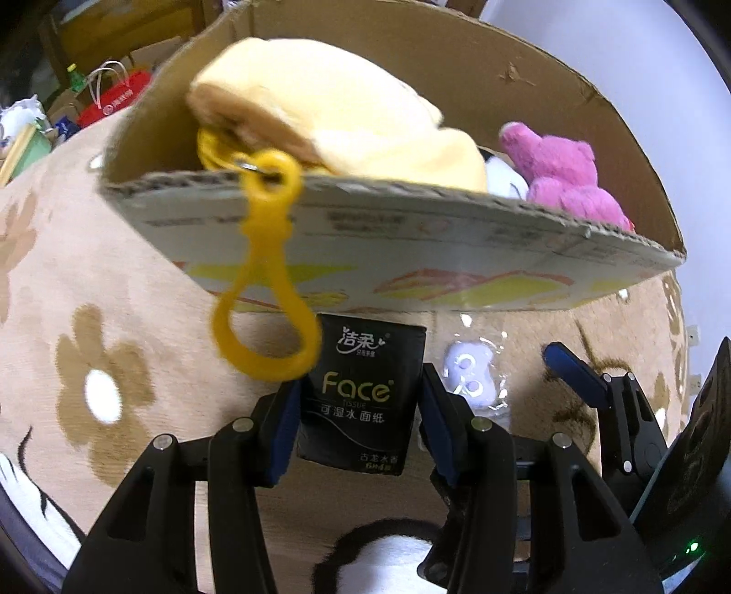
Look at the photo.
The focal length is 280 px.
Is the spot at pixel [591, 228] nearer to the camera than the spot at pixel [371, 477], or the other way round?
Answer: the spot at pixel [591, 228]
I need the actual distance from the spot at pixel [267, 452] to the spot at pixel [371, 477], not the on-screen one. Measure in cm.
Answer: approximately 12.6 centimetres
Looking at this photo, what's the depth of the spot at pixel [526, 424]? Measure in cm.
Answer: approximately 17.8 centimetres
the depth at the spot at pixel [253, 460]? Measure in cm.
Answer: approximately 6.5 centimetres
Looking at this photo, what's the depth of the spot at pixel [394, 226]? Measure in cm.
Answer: approximately 7.3 centimetres
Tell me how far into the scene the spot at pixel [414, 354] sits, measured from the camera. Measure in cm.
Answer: approximately 10.7 centimetres
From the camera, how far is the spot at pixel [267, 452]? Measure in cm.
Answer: approximately 6.8 centimetres
